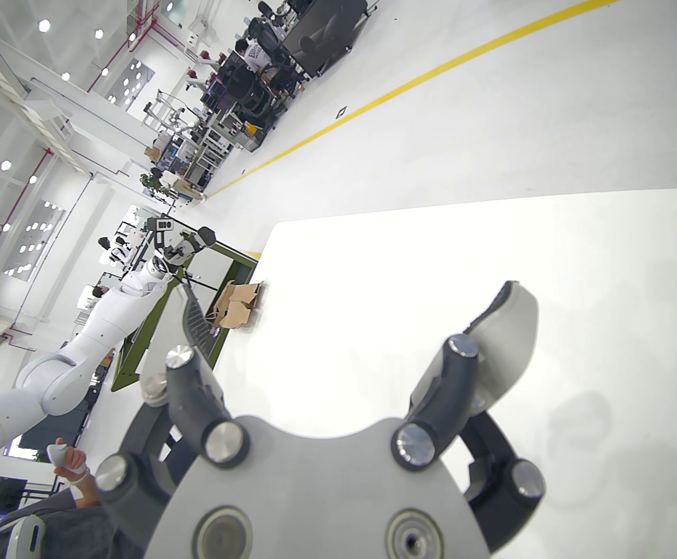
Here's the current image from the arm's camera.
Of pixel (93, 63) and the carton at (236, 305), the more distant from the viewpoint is pixel (93, 63).
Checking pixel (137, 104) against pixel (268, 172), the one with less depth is pixel (268, 172).
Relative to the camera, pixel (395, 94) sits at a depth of 192 cm.
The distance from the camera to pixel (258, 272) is 82 cm.
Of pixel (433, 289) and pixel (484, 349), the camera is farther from pixel (433, 289).
